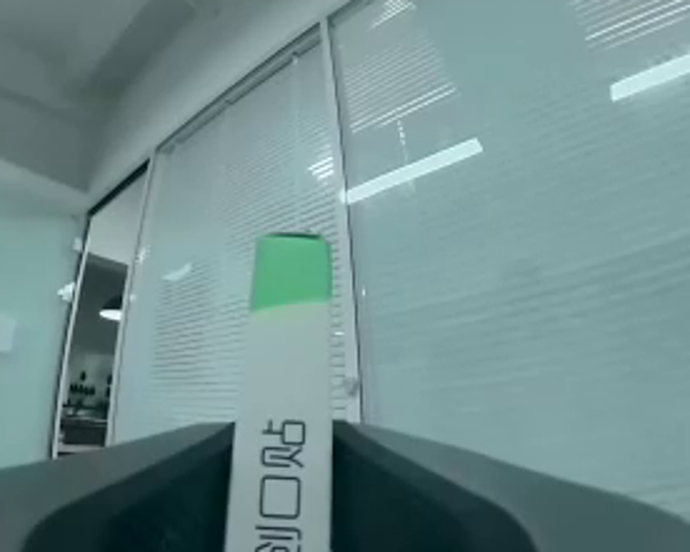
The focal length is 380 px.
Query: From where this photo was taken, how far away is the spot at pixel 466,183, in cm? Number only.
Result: 72.6
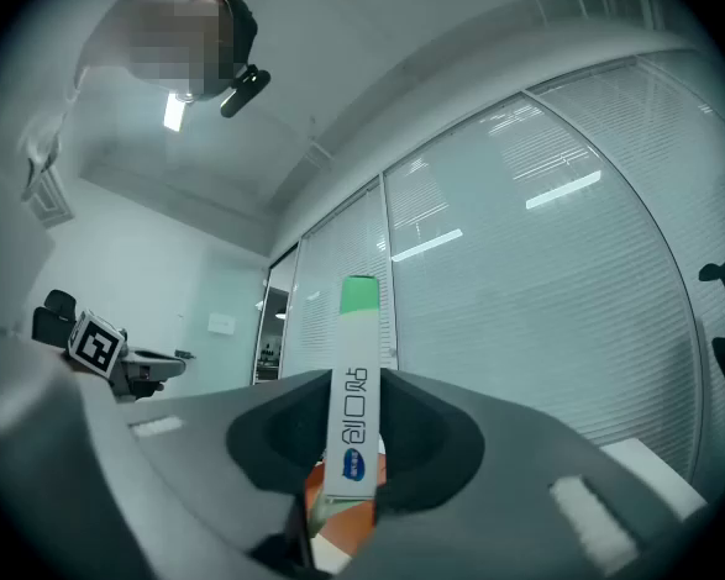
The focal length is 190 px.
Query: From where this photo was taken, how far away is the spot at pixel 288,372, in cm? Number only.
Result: 133.6
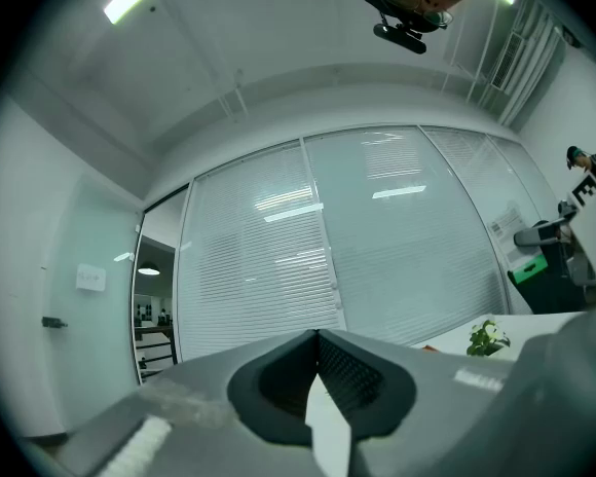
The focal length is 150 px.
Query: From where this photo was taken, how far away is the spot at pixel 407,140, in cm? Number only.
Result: 93.7
